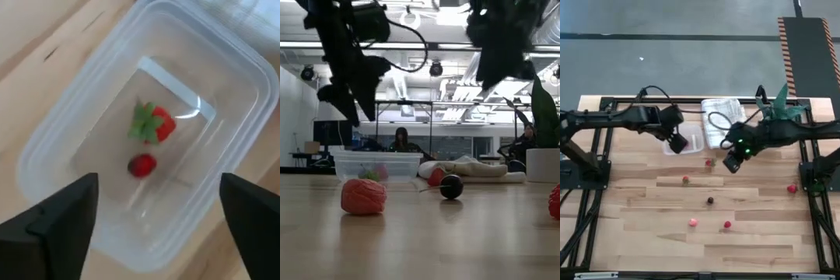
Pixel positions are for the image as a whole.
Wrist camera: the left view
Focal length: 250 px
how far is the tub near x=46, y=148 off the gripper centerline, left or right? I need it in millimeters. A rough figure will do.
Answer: 75 left
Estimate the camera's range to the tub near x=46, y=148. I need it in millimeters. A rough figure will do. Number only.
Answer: 173
